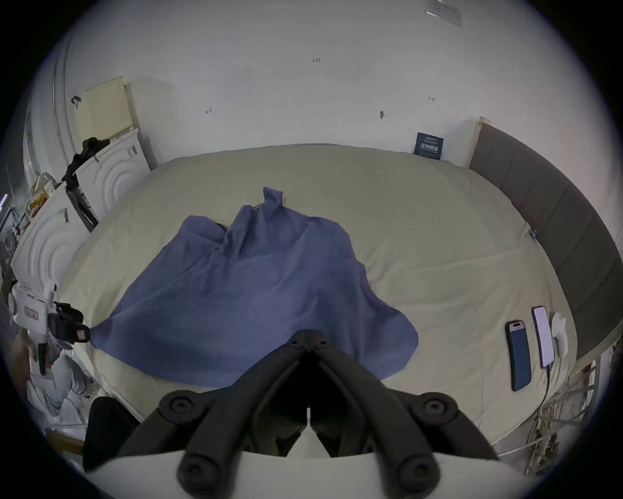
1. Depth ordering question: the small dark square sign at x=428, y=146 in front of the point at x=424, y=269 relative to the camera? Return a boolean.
false
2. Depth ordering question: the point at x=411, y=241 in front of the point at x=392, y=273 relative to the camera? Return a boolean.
false
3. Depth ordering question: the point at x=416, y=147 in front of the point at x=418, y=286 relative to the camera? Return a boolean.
false
